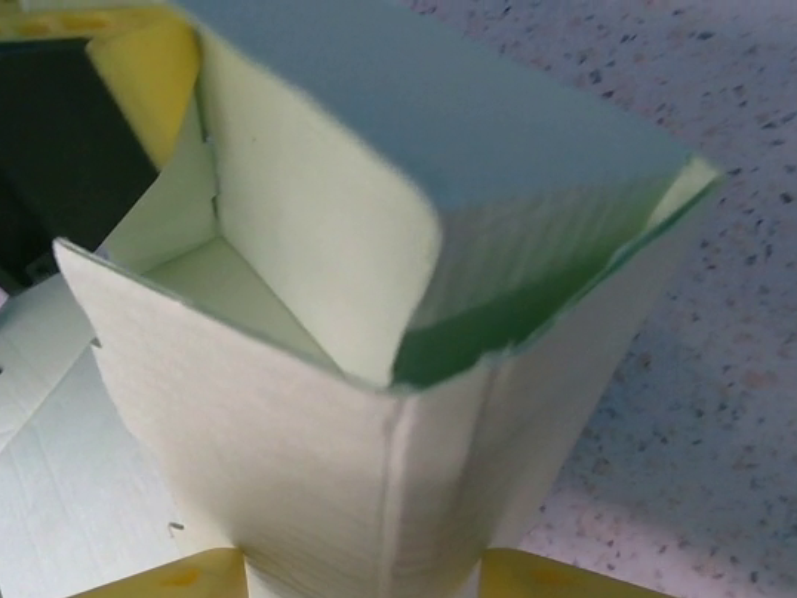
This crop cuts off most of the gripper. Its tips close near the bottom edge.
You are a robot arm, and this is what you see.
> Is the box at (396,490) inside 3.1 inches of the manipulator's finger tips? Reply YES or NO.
YES
